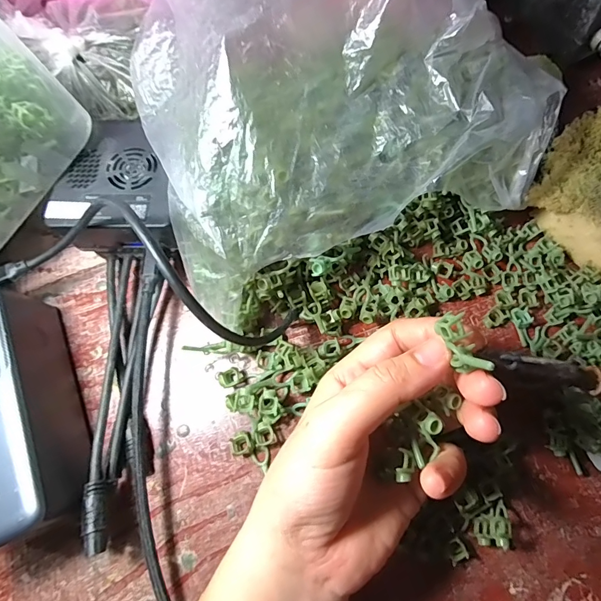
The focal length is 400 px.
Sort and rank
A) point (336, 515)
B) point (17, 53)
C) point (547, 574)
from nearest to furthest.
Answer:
point (336, 515)
point (547, 574)
point (17, 53)

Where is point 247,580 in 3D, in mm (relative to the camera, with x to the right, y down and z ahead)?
(-19, 114, 177)

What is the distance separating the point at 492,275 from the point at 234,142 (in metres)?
0.185

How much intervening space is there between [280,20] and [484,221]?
0.540 feet

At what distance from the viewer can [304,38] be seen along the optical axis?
0.196 metres

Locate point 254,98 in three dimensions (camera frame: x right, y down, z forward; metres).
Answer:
(-0.020, -0.100, 0.197)

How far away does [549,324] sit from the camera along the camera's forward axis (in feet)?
0.799

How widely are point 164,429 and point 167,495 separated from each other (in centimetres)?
3.6

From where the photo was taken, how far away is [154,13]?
0.727 ft

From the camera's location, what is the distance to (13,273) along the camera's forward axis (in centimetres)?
26.1

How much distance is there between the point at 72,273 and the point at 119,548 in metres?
0.174

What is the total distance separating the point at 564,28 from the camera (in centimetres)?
27.3

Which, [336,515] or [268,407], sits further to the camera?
[268,407]

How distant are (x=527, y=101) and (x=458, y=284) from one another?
0.387 ft

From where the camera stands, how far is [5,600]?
0.252m

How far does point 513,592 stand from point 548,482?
0.062 metres

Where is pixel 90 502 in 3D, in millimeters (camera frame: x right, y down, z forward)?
(-101, 100, 229)

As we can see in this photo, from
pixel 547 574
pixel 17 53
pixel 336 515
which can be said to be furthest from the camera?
pixel 17 53

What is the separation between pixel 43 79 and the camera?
0.253m

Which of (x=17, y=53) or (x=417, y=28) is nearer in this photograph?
(x=417, y=28)

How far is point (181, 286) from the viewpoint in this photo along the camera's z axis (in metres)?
0.186

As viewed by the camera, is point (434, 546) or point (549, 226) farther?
point (549, 226)

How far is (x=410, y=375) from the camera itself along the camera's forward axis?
161 millimetres
